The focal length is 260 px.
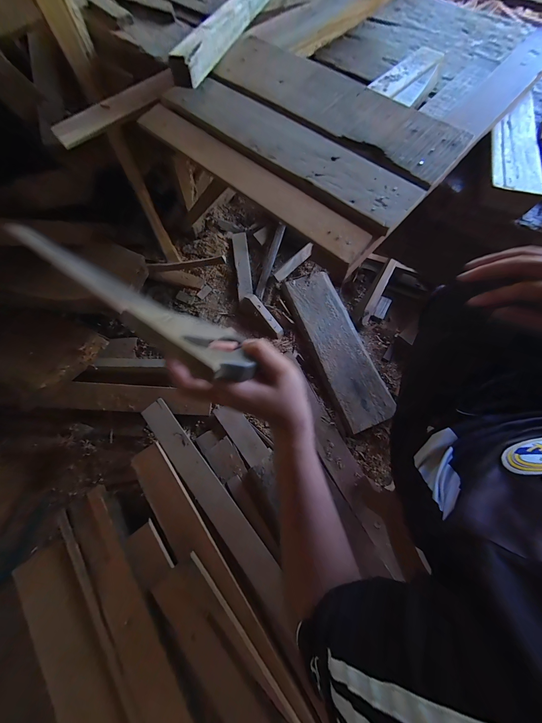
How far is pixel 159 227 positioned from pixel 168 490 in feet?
3.180

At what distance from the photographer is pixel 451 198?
0.423m

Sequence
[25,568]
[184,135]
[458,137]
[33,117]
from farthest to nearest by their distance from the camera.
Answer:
[33,117], [25,568], [184,135], [458,137]

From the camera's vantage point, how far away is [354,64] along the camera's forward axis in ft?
1.848

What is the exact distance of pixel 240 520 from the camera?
82.3 centimetres

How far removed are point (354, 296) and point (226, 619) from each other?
1.201 metres

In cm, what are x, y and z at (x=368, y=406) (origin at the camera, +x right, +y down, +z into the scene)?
(36.5, 16.7, 95.2)

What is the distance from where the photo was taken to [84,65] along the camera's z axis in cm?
62.6

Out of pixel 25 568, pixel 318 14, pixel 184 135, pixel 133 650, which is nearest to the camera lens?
pixel 184 135

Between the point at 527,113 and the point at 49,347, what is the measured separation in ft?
4.336

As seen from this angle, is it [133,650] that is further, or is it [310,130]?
[133,650]

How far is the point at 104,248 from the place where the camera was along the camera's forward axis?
93.3 cm

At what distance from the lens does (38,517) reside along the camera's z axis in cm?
90.1

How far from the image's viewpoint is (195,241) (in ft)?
3.886

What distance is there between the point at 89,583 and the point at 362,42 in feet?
4.924

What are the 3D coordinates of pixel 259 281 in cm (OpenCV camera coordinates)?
(-4.8, -36.3, 115.2)

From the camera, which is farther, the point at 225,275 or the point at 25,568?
the point at 225,275

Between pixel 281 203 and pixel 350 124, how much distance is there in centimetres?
19.0

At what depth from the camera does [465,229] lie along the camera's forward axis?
1.344ft

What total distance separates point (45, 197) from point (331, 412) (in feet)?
4.314

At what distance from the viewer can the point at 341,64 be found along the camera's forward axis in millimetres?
560

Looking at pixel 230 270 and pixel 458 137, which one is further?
pixel 230 270

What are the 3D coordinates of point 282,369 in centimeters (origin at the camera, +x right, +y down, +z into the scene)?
(1.3, 0.8, 26.3)
